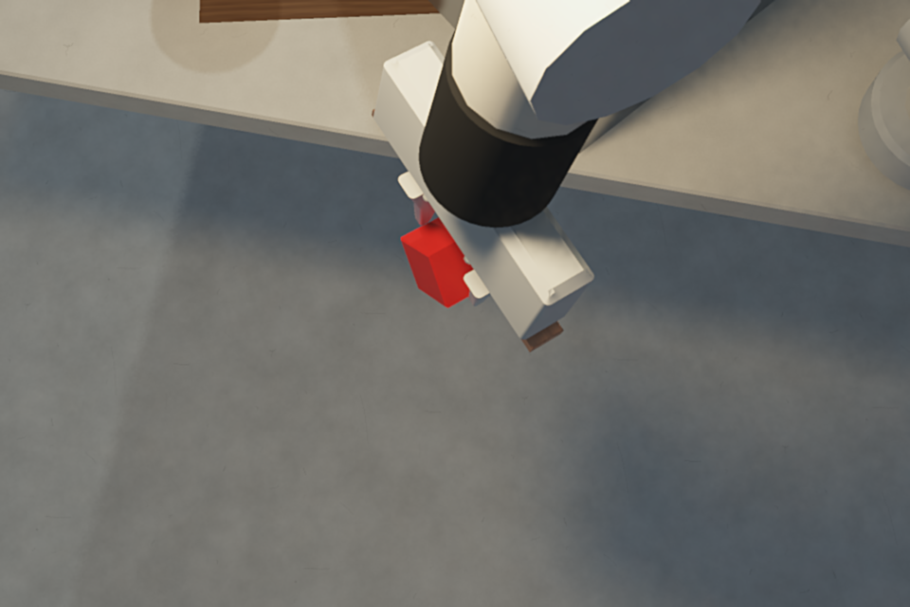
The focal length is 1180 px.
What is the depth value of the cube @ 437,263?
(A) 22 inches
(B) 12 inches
(A)

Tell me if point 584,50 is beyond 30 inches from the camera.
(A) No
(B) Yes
(A)

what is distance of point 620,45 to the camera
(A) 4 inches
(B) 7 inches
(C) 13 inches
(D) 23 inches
(C)

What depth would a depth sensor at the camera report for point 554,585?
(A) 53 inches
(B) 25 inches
(A)

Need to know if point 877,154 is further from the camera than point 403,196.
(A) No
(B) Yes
(A)

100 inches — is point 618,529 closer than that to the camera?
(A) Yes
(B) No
(A)

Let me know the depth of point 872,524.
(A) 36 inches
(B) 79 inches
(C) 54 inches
(C)

